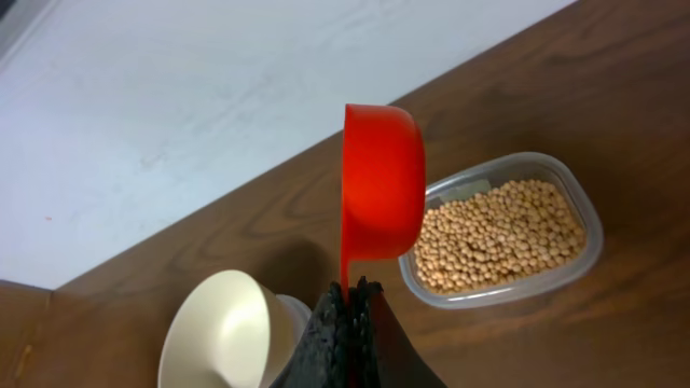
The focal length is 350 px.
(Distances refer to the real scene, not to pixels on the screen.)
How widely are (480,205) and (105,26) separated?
0.46 meters

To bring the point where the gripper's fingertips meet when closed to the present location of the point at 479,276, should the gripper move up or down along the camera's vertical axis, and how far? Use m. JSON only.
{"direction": "down", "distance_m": 0.036}

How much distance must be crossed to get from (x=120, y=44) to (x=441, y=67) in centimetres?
41.7

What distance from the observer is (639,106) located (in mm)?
341

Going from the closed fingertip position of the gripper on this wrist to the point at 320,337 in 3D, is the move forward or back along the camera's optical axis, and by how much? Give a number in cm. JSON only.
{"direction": "back", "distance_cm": 2.2}

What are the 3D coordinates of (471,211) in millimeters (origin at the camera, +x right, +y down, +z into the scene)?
(125, 19, 335)

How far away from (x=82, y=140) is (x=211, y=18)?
0.984 ft

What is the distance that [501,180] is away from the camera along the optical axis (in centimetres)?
32.5

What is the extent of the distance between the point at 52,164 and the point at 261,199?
13.34 inches

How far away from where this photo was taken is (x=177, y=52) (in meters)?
0.43

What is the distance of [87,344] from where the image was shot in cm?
70.1

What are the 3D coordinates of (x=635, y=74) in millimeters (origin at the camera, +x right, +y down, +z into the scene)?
(302, -120, 356)

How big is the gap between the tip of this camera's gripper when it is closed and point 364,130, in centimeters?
5.2

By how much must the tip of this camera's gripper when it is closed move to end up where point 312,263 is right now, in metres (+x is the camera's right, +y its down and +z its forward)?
(-0.040, 0.063, 0.383)

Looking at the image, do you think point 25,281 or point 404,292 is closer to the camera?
point 404,292

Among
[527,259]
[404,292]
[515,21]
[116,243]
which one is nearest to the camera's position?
[527,259]

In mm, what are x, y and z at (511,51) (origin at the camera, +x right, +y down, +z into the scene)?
(223, -185, 455)

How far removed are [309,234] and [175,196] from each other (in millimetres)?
314

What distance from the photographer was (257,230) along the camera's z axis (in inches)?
22.57

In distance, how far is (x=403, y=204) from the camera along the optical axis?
0.303 feet

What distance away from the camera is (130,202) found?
660 mm

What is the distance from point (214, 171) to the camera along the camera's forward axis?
615 millimetres

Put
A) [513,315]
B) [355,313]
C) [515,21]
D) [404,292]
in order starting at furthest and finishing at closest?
1. [515,21]
2. [404,292]
3. [513,315]
4. [355,313]

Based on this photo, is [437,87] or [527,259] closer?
[527,259]

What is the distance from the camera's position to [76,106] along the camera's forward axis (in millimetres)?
481

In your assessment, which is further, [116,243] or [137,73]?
[116,243]

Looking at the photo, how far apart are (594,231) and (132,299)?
76.3 cm
